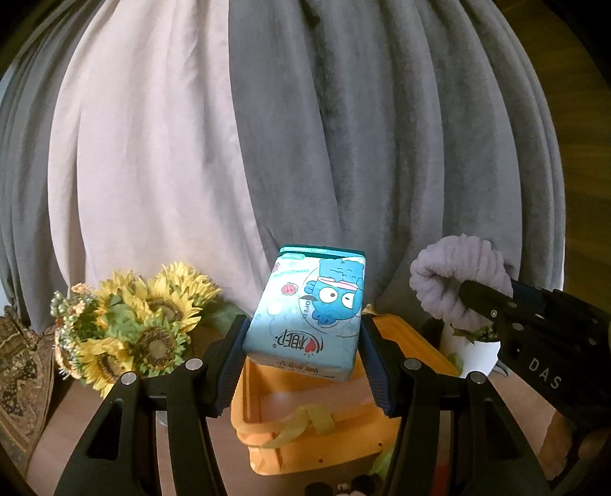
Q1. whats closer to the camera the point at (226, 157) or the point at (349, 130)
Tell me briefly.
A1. The point at (349, 130) sits closer.

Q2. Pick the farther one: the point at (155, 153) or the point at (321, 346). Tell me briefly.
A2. It's the point at (155, 153).

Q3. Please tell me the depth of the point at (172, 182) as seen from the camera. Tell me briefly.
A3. The camera is 32 centimeters from the point at (172, 182).

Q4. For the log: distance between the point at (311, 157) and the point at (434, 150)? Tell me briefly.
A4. ~19 centimeters

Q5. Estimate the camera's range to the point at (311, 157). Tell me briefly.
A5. That's 31 centimeters.

